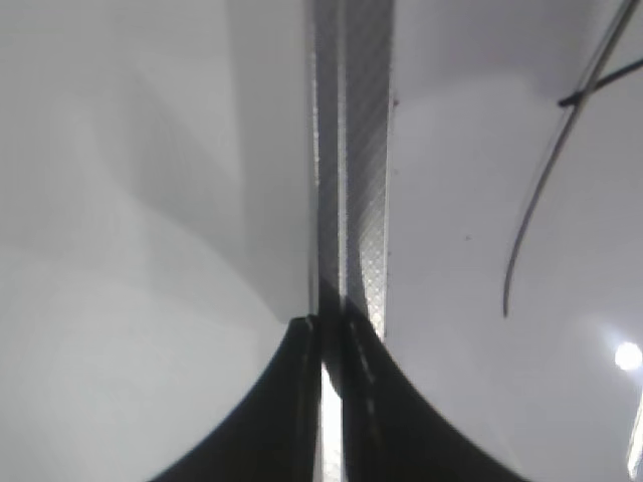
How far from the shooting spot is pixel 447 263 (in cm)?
12.2

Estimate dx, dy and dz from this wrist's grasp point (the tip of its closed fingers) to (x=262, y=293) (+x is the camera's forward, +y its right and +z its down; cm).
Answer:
(1.6, -1.9, -1.6)

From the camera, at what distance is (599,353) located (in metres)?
0.14

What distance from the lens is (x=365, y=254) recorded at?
113 millimetres

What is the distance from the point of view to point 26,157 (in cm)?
11.8

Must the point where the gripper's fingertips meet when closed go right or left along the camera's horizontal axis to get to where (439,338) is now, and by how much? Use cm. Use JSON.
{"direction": "right", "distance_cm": 2.8}

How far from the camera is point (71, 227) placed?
12.4 cm

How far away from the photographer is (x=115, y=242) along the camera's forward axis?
0.13m

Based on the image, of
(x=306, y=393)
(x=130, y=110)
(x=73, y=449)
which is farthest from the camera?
(x=73, y=449)

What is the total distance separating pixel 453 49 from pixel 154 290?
9.5 centimetres

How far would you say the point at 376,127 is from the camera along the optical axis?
103 millimetres

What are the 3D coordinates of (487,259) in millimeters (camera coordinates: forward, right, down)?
(122, 41, 9)

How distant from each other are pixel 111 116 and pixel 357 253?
0.07 m

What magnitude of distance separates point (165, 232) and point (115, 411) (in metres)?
0.06

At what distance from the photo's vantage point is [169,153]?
0.12 metres

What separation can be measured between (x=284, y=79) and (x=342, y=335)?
58 millimetres

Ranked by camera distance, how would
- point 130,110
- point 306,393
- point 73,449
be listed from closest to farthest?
point 306,393 → point 130,110 → point 73,449

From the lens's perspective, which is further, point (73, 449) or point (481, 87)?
point (73, 449)

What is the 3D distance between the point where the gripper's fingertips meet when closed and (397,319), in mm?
21

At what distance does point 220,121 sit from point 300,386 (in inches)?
2.54

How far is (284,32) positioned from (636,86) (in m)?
0.08

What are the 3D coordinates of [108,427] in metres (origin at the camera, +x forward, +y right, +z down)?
(0.151, -0.065, 0.061)

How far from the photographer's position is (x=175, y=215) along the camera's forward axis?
12.6cm

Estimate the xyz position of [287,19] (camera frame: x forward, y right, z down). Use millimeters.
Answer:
(105, -7, -43)

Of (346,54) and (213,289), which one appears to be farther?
(213,289)

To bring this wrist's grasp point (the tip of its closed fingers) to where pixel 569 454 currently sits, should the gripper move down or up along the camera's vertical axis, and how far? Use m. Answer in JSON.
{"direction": "down", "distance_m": 0.035}
